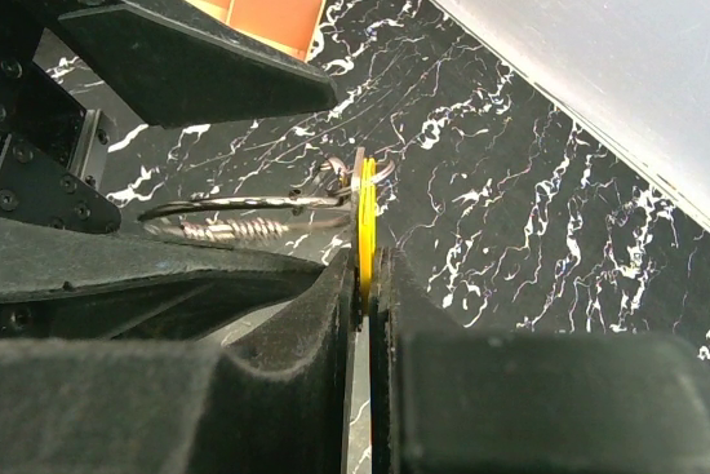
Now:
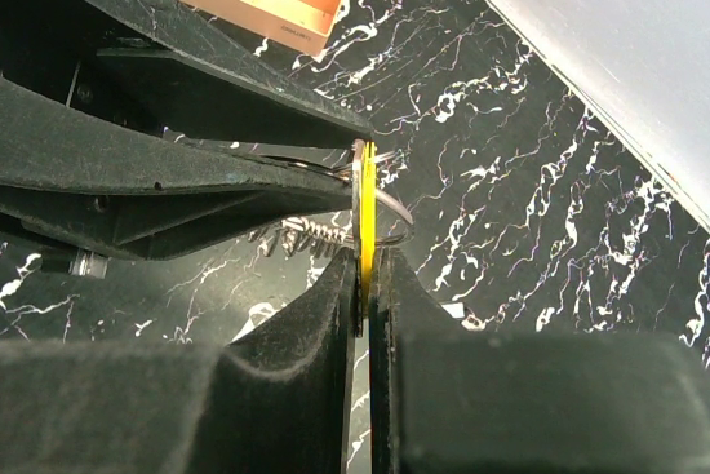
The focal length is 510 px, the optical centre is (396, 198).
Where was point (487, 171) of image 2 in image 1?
[479, 194]
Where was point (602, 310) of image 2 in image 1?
[616, 328]
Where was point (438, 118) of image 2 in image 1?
[423, 145]
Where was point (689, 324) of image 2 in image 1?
[709, 335]
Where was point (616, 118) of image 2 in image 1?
[605, 129]
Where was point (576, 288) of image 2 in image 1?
[585, 307]
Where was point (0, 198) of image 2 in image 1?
moved
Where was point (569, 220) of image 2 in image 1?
[570, 237]
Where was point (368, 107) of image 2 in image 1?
[351, 140]
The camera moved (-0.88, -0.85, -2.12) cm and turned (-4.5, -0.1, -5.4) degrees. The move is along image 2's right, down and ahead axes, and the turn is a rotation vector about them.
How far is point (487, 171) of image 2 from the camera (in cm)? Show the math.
In image 1: (479, 194)
Lens distortion: small
With the camera's turn undone = (479, 194) rotated by (4.5, 0.1, 5.4) degrees = (482, 162)
Shift in y = 162 − 171 = -9 px, too small to triangulate
Estimated depth ≈ 60.3 cm
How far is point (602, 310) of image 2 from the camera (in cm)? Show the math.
In image 1: (616, 328)
Lens distortion: small
With the camera's turn undone = (616, 328) rotated by (4.5, 0.1, 5.4) degrees = (602, 306)
Shift in y = 306 − 310 = -4 px, too small to triangulate
Estimated depth ≈ 60.8 cm
